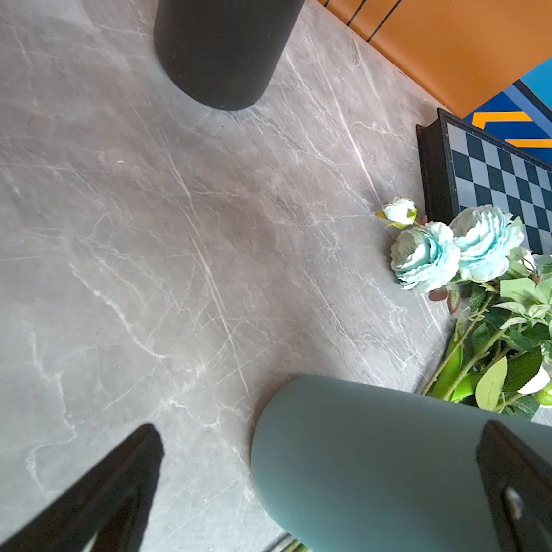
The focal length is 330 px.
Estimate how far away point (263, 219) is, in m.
0.294
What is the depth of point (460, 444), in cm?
13.0
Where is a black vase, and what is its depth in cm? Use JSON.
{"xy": [226, 9], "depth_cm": 21.6}
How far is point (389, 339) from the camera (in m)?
0.338
